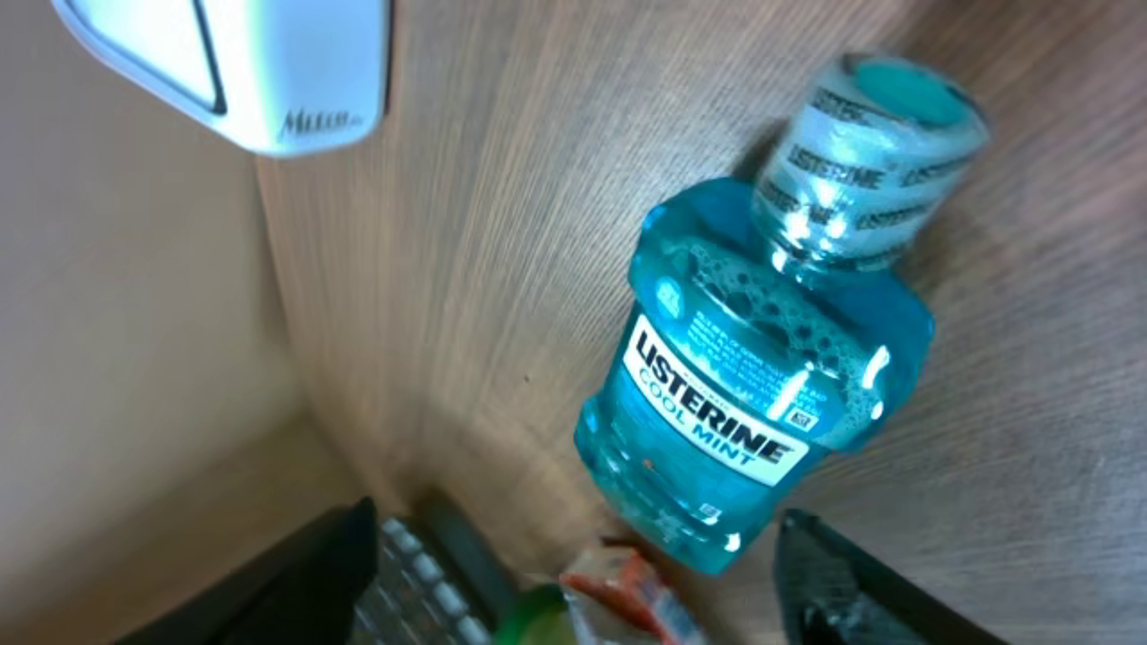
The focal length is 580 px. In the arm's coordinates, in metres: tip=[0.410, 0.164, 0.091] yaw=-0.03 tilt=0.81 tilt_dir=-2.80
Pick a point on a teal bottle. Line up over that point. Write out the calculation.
Teal bottle: at (778, 334)
Going straight down, the gripper lands at: (764, 351)
Error right in the image ~ 0.001 m
Error up in the image ~ 0.004 m
Image right, in the arm's axes = (cos(yaw), sin(yaw)) = (cos(-0.03), sin(-0.03)) = (1.000, -0.030)
Image up, in the arm's axes = (-sin(yaw), cos(yaw)) = (0.030, 1.000)
Move = error right * image right + error up * image up = 0.001 * (1.000, -0.030) + 0.004 * (0.030, 1.000) = (0.001, 0.004) m
Goal = tip + move = (0.410, 0.164) + (0.001, 0.004) = (0.411, 0.168) m
Distance to move = sqrt(0.001**2 + 0.004**2) = 0.004 m
Lined up before moving (within 0.02 m)? 0.004 < 0.02, so yes
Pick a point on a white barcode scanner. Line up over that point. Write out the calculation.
White barcode scanner: at (264, 65)
Going straight down, the gripper lands at: (764, 351)
Error right in the image ~ -0.207 m
Error up in the image ~ 0.023 m
Image right, in the arm's axes = (cos(yaw), sin(yaw)) = (cos(-0.03), sin(-0.03)) = (1.000, -0.030)
Image up, in the arm's axes = (-sin(yaw), cos(yaw)) = (0.030, 1.000)
Move = error right * image right + error up * image up = -0.207 * (1.000, -0.030) + 0.023 * (0.030, 1.000) = (-0.206, 0.029) m
Goal = tip + move = (0.410, 0.164) + (-0.206, 0.029) = (0.204, 0.193) m
Distance to move = sqrt((-0.206)**2 + 0.029**2) = 0.208 m
Lined up before moving (within 0.02 m)? 0.208 >= 0.02, so no
